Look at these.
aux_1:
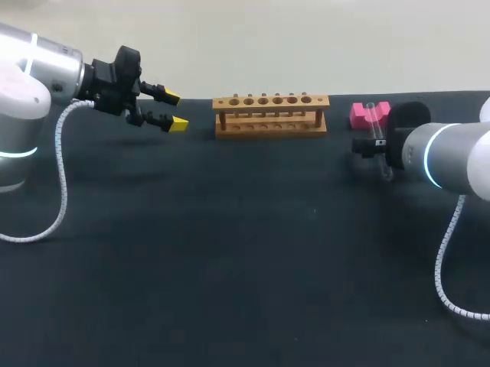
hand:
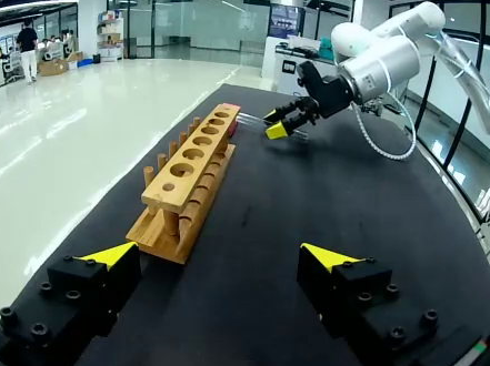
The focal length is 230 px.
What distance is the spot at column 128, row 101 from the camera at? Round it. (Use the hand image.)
2.9 meters
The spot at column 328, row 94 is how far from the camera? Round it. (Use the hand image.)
0.4 meters
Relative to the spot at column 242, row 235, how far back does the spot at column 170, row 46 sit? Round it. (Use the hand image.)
4.9 meters
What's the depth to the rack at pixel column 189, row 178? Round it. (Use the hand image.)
0.2 meters
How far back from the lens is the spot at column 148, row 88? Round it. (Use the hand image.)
3.4 meters
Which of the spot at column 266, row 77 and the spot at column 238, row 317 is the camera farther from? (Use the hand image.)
The spot at column 266, row 77
